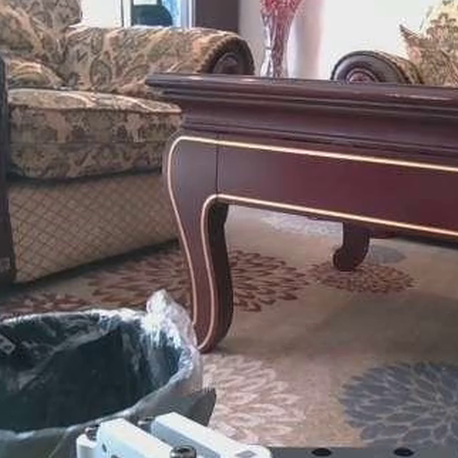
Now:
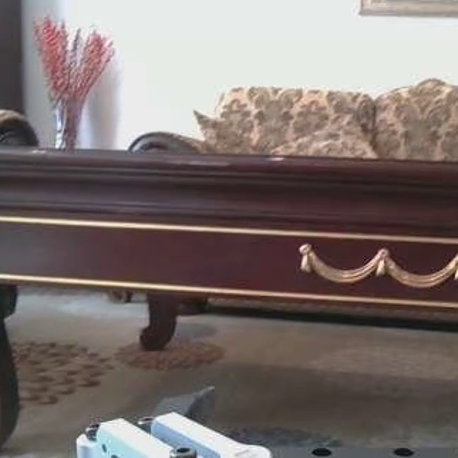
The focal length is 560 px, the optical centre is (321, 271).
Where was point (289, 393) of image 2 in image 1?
out of view
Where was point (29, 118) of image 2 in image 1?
[244, 36]
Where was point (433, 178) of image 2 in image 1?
out of view
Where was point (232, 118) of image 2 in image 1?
[439, 35]
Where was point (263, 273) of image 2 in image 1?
out of view
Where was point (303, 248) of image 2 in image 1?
out of view
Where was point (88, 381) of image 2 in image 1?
[287, 294]
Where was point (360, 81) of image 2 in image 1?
out of view
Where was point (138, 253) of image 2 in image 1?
[349, 185]
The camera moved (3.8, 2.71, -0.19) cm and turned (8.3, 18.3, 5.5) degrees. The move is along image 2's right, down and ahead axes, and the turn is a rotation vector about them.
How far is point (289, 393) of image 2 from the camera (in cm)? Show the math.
Same point in image 1: out of view, so can't triangulate
Depth by eye ~ 130.1 cm
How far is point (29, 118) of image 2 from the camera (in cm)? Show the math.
Same point in image 1: (244, 36)
Lens distortion: small
Corrected for the turn = (244, 36) rotated by (-8.3, -18.3, -5.5) degrees = (35, 125)
Shift in y = 125 - 118 = 7 px, too small to triangulate
Depth by eye ~ 302.5 cm
